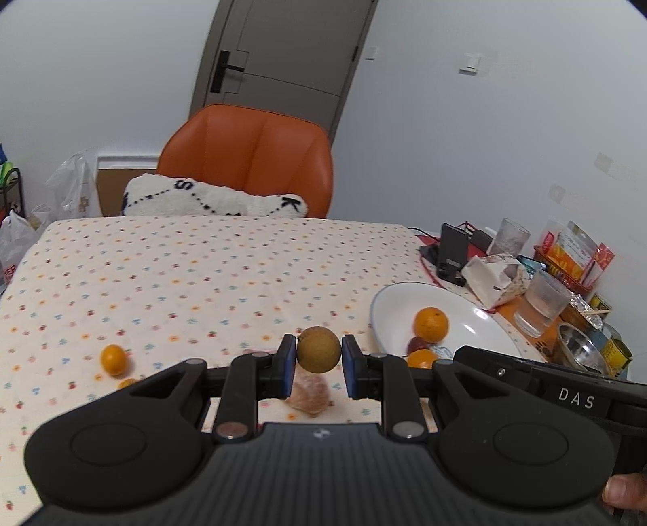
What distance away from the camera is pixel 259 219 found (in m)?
0.509

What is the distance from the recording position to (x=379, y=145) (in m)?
1.437

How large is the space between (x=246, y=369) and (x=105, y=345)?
208 mm

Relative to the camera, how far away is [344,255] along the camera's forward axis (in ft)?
1.574

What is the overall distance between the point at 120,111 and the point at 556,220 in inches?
76.26

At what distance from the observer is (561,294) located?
389 millimetres

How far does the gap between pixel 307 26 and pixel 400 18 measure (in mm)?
524

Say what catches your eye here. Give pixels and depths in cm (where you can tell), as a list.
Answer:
- orange chair (251, 162): 79.1 cm
- metal bowl (582, 348)
- peeled citrus (309, 395): 22.9 cm
- tissue box (497, 279): 44.3 cm
- phone stand (453, 251): 52.9 cm
- dotted tablecloth (202, 283): 32.7 cm

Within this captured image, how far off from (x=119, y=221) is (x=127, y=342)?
0.247 meters

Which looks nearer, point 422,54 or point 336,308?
point 336,308

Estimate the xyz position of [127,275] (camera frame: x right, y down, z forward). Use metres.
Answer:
(-0.222, 0.006, 0.295)

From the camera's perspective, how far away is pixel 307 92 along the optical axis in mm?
1538

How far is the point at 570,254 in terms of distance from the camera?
0.653m

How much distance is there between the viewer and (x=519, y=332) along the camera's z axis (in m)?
0.422

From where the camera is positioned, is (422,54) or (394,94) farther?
(394,94)

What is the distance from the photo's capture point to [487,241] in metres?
0.745

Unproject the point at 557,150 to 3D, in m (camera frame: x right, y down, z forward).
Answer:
(0.764, -0.388, 0.686)

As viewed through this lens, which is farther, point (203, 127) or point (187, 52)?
point (187, 52)
